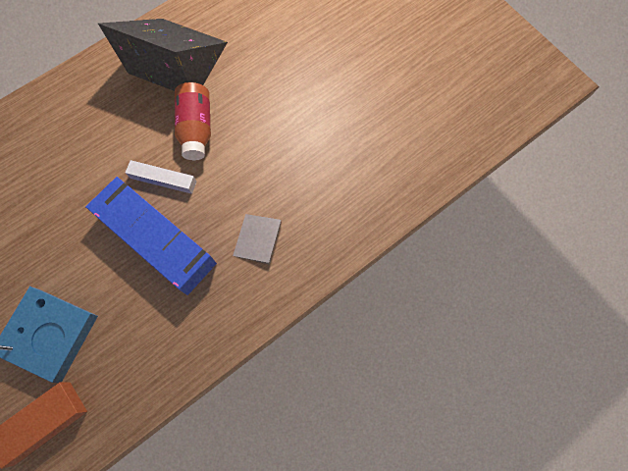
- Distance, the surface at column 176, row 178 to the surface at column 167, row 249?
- 10.9 cm
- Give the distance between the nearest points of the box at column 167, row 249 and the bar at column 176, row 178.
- 1.5 cm
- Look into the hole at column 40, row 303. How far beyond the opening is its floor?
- 1.5 cm
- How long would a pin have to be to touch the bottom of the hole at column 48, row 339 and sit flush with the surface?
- 0.4 cm
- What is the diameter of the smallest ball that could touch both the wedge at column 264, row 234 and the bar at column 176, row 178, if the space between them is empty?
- 8.1 cm
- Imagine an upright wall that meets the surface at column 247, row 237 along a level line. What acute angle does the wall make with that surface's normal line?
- 12°
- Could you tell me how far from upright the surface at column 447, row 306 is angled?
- 90°
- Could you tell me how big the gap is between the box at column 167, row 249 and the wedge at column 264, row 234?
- 2.3 cm
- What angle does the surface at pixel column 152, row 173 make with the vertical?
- 89°
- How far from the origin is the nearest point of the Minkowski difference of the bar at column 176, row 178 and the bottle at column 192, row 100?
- 2.2 cm
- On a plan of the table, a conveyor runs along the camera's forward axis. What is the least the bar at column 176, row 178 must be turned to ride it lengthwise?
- 74°
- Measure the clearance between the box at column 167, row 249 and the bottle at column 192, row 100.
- 7.8 cm
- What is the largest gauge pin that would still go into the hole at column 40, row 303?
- 1.2 cm
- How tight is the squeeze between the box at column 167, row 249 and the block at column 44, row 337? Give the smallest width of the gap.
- 9.2 cm
